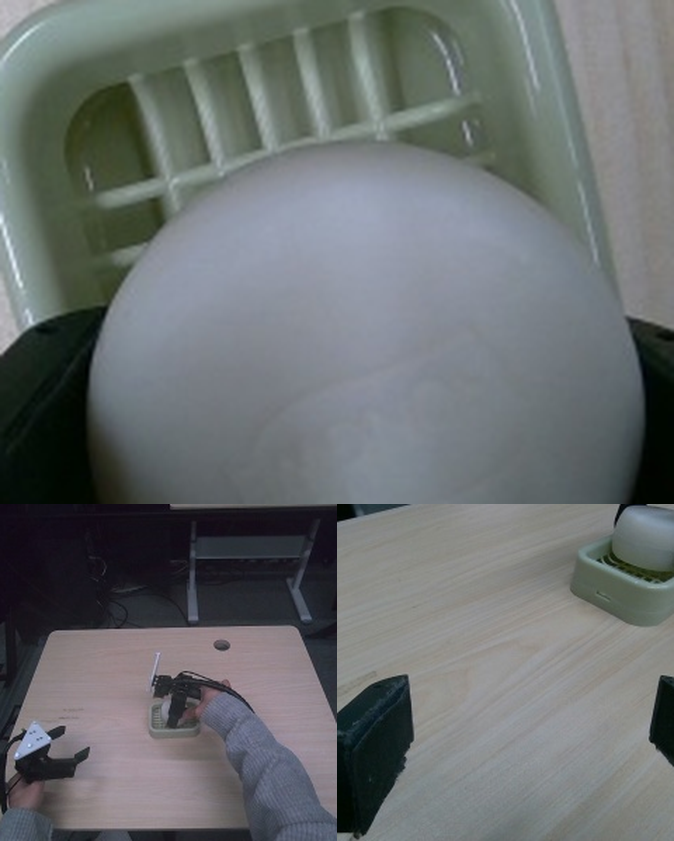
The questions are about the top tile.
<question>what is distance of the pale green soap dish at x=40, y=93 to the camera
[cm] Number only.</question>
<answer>9.5</answer>
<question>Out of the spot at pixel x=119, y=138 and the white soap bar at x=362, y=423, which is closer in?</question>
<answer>white soap bar at x=362, y=423</answer>
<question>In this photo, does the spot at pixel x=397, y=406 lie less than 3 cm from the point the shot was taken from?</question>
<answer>No.</answer>
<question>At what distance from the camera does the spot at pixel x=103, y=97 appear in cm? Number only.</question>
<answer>10.8</answer>
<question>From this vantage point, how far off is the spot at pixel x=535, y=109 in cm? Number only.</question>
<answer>10.1</answer>
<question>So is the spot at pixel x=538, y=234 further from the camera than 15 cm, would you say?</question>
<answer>No.</answer>
